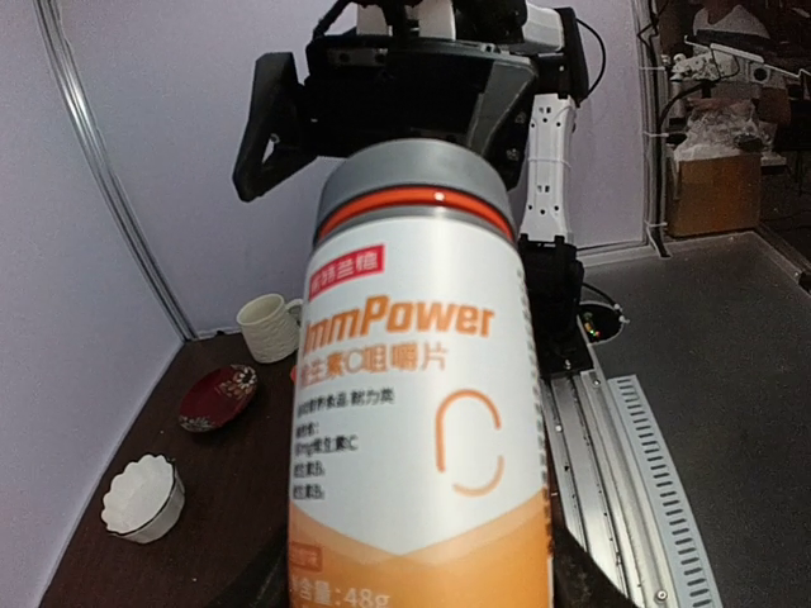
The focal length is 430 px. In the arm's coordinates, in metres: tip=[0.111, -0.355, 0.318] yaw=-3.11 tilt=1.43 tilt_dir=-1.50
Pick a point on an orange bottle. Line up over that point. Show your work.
Orange bottle: at (420, 418)
Where the gripper would land: (421, 538)
Error right in the picture ≈ 0.012 m
Error up in the picture ≈ -0.005 m (measured parallel to the ground, though from here the point appears above the landing spot)
Picture right, in the arm's axes = (cos(yaw), sin(yaw)) = (cos(-3.11), sin(-3.11)) = (-1.000, -0.032)
Picture up, in the arm's axes = (-sin(yaw), cos(yaw)) = (0.032, -1.000)
Move = error right * picture right + error up * picture up = 0.012 * (-1.000, -0.032) + (-0.005) * (0.032, -1.000) = (-0.012, 0.005) m
New position = tip + move = (0.111, -0.355) + (-0.012, 0.005) = (0.099, -0.350) m
Length of the move = sqrt((-0.012)^2 + 0.005^2) = 0.013 m
Already lined up (within 0.02 m)? 0.013 < 0.02, so yes
